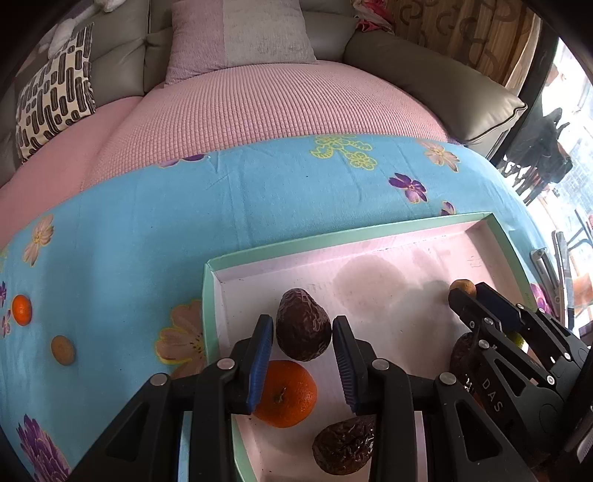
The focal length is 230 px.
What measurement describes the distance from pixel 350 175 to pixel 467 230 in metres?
0.140

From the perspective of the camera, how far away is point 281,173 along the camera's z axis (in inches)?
8.35

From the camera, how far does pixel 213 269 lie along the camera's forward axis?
133mm

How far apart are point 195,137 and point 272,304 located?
25.3 centimetres

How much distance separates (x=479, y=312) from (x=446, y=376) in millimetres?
88

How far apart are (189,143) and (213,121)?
5.3 centimetres

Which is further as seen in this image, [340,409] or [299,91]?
[299,91]

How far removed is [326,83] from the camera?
349mm

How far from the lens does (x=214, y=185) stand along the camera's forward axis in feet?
0.654

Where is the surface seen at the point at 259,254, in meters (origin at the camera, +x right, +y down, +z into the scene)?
(-0.025, -0.005, 0.140)

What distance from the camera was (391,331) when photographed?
0.483 ft

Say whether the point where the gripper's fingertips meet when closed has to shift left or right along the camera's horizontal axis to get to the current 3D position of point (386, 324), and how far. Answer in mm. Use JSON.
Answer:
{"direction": "right", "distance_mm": 61}

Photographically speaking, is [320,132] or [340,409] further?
[320,132]

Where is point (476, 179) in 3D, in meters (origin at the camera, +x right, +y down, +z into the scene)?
(0.276, -0.128, 0.260)

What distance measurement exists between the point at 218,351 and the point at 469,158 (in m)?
0.458

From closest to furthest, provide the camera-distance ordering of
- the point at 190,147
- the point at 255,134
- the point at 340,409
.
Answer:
the point at 340,409, the point at 190,147, the point at 255,134

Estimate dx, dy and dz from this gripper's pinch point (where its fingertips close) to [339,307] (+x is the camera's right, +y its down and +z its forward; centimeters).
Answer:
(2.7, -0.3, 2.2)

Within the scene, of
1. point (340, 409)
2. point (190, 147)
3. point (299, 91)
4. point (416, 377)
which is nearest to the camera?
point (416, 377)

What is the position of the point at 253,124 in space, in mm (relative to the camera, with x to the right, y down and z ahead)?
(-65, -191, 270)

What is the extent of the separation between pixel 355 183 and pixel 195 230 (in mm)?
158

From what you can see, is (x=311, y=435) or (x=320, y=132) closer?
(x=311, y=435)

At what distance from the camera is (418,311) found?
0.511ft

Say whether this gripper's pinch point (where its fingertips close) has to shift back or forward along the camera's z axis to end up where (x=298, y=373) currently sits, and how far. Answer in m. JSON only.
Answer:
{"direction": "back", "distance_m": 0.024}

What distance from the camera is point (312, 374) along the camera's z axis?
130 millimetres

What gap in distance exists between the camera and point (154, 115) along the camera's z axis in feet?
0.911

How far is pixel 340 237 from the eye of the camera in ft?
0.500

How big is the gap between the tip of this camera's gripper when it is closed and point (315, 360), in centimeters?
3.0
